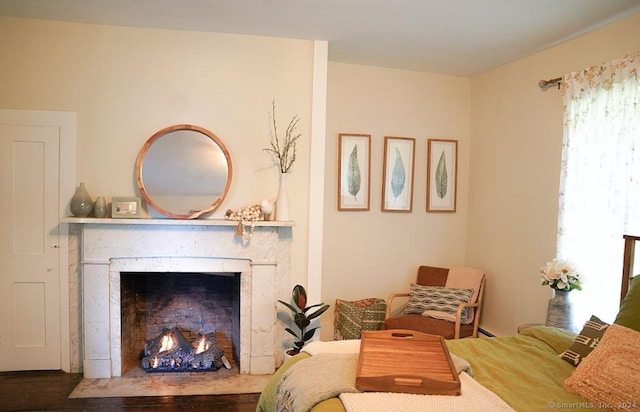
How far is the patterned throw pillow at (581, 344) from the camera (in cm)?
214.8
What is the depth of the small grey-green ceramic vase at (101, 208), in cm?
337.5
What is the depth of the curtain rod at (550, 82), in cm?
356.3
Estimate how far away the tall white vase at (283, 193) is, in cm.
353.7
